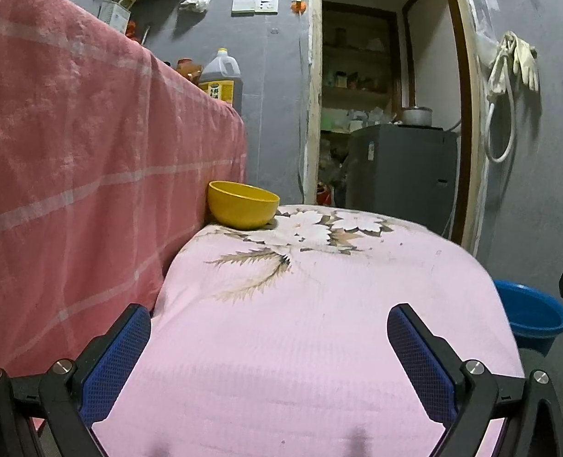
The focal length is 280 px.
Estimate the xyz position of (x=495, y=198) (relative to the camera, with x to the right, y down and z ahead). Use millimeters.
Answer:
(893, -121, 920)

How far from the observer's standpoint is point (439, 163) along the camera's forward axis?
127.7 centimetres

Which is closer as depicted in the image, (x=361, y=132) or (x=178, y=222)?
(x=178, y=222)

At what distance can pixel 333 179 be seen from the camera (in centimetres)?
189.1

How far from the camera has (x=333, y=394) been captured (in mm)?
148

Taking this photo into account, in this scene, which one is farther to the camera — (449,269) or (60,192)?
(449,269)

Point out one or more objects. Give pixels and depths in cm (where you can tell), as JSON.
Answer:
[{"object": "red checked cloth", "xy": [33, 173], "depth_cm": 11.4}, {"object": "blue basin", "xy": [533, 315]}, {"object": "pink flowered cloth", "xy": [310, 330], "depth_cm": 21.6}, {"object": "yellow bowl", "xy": [242, 204], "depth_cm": 46.7}]

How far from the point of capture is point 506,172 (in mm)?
867

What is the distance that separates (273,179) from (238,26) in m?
0.585

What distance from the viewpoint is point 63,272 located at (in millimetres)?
158

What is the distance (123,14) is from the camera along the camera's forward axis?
0.663 metres

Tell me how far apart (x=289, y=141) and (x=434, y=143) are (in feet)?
2.774

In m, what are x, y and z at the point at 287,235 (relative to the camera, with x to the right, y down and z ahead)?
(0.010, 0.012, 0.491)

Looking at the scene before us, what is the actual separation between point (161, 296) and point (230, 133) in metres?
0.419

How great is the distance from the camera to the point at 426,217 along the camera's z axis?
133.0cm

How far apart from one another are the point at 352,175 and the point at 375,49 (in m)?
1.238

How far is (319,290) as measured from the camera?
282 millimetres

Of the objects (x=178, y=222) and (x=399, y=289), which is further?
(x=178, y=222)
